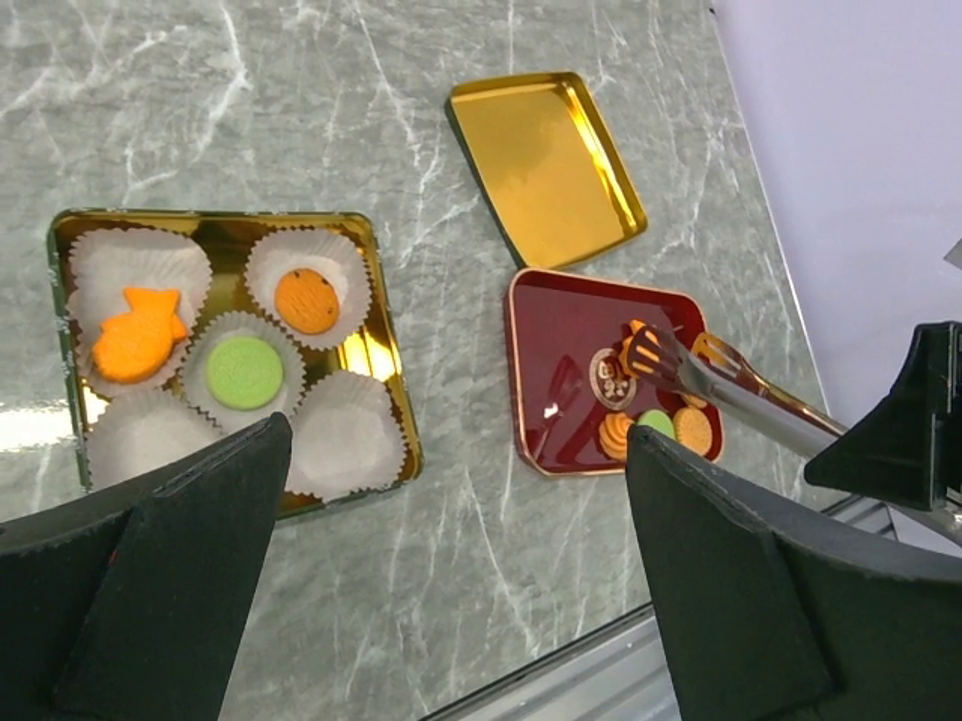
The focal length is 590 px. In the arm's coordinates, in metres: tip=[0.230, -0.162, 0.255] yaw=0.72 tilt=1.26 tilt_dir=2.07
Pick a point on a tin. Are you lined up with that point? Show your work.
Tin: at (364, 353)
Where the gripper would land, going straight down: (245, 497)
Gap right in the image ~ 0.056 m
Gap up in the image ~ 0.092 m
Image right, in the arm's axes = (cos(yaw), sin(yaw)) = (cos(0.72), sin(0.72)) = (0.752, 0.659)
Image up, in the arm's axes = (-sin(yaw), cos(yaw)) = (-0.659, 0.752)
Move = gap right * image right + gap up * image up = 0.056 * (0.752, 0.659) + 0.092 * (-0.659, 0.752) = (-0.019, 0.106) m
New position = tip + move = (0.230, -0.162) + (-0.019, 0.106) = (0.211, -0.056) m
Distance to move = sqrt((-0.019)**2 + 0.106**2) = 0.108 m
Lined up (within 0.02 m)? 0.108 >= 0.02, so no
